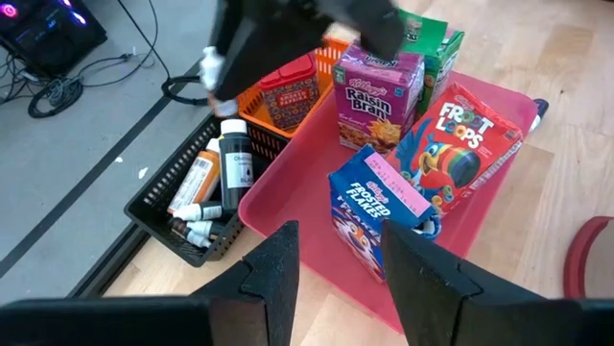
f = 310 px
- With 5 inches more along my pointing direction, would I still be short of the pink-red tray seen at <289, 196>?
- yep
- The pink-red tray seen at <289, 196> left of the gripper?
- yep
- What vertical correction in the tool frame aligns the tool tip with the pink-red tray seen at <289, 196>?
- 3.3 inches down
